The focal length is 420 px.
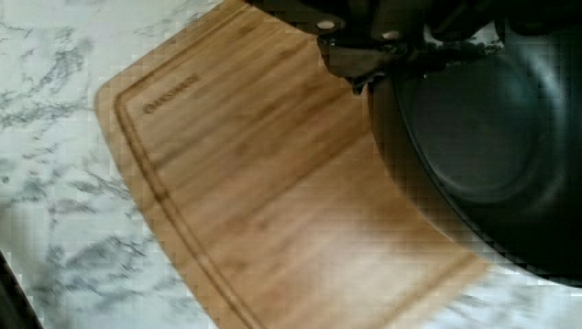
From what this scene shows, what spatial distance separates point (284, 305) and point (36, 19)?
32.6 centimetres

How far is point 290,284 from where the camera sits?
1.017 ft

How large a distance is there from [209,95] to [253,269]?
13.9 cm

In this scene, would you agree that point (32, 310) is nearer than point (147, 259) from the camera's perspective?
Yes

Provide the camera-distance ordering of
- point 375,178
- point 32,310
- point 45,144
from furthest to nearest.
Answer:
point 45,144 > point 375,178 > point 32,310

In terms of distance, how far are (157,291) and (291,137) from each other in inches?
6.24

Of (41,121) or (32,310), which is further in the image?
(41,121)

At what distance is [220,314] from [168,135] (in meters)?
0.141

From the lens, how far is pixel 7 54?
1.216 feet

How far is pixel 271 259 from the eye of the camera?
313mm

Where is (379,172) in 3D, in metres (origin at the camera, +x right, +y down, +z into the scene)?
(0.062, 0.009, 0.322)

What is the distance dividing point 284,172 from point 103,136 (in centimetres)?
15.7

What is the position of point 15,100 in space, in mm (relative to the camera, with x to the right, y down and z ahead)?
(-241, -51, 363)

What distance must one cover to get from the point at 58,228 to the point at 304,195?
20.1 cm

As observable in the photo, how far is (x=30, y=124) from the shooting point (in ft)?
1.176

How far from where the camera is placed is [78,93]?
1.182 feet

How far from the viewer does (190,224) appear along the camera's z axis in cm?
32.0

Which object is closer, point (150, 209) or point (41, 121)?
point (150, 209)

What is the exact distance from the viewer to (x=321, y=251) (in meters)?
0.313

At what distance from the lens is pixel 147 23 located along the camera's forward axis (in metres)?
0.367

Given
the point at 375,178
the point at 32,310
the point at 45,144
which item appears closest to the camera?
the point at 32,310

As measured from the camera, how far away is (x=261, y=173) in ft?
1.061

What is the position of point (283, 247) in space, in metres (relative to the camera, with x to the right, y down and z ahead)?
(-0.010, 0.065, 0.314)
